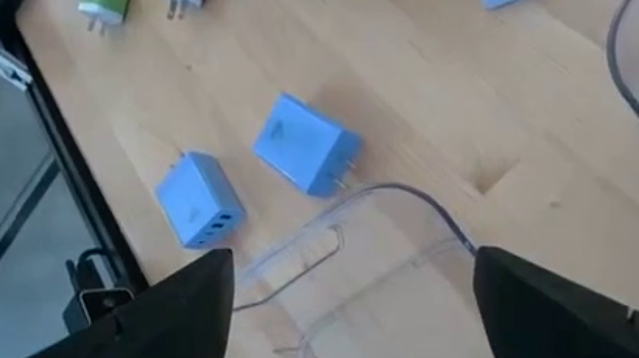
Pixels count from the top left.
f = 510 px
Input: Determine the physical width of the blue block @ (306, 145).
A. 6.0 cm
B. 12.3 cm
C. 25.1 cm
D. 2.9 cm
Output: A
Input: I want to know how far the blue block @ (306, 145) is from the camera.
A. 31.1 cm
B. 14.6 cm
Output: A
